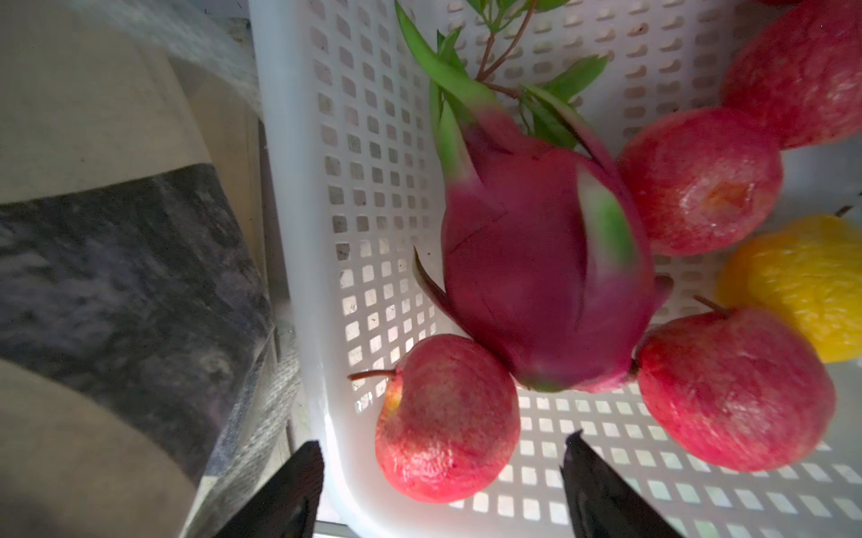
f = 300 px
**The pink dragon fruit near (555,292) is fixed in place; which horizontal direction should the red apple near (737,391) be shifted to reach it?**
left

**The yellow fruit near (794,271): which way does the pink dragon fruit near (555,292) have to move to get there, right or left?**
right

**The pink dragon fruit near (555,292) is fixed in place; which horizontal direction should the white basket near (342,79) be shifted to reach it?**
right

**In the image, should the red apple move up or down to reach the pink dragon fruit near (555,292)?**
up

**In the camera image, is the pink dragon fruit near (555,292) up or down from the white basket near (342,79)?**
down

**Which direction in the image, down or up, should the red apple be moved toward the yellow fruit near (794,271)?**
up

